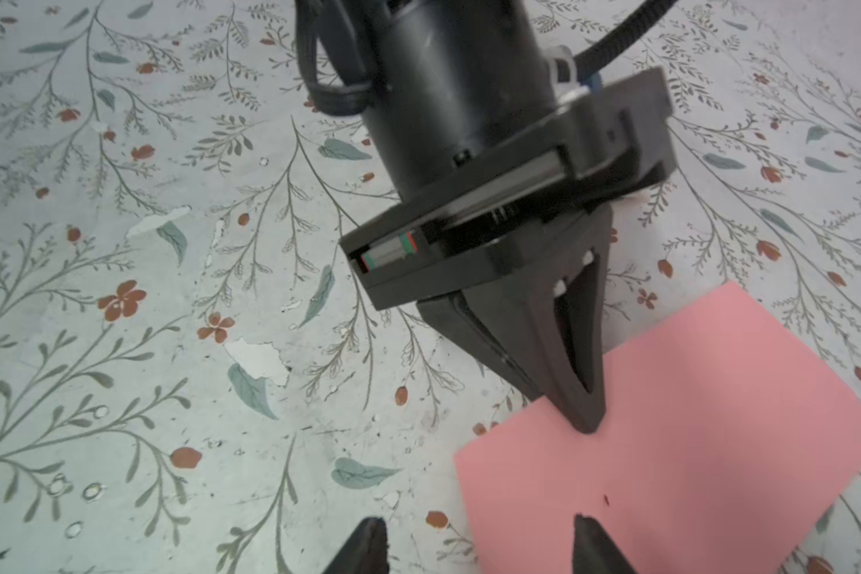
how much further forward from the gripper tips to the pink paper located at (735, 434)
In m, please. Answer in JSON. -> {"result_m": 0.074}
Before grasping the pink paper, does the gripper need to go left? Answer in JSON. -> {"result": false}
